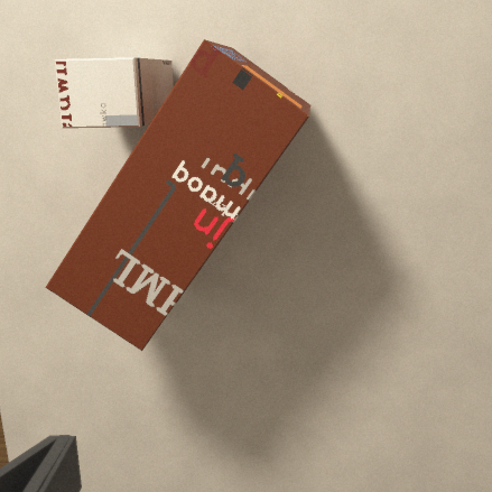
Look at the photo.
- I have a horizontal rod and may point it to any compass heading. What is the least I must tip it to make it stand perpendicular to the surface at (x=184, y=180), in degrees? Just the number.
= 90
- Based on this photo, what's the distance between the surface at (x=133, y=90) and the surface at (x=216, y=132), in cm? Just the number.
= 5
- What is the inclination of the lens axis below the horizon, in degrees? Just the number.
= 73
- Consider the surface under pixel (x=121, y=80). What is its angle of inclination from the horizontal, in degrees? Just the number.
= 0
